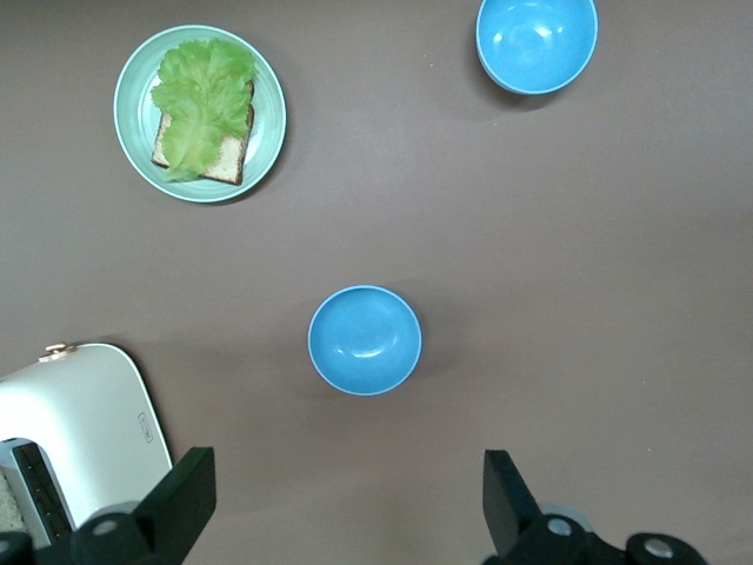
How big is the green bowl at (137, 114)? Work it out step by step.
Physical span: about 20.2 cm
Opposite edges: (200, 25), (200, 201)
Span in pixels = 201 - 25 = 176 px
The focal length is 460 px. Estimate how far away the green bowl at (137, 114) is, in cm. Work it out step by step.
Distance = focal length * physical span / span in pixels = 460 * 20.2 / 176 = 52.8 cm
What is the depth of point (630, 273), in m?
0.590
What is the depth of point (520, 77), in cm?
54.8
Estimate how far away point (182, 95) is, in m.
0.520
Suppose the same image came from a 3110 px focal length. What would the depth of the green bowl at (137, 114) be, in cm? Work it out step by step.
Distance = focal length * physical span / span in pixels = 3110 * 20.2 / 176 = 356.9 cm
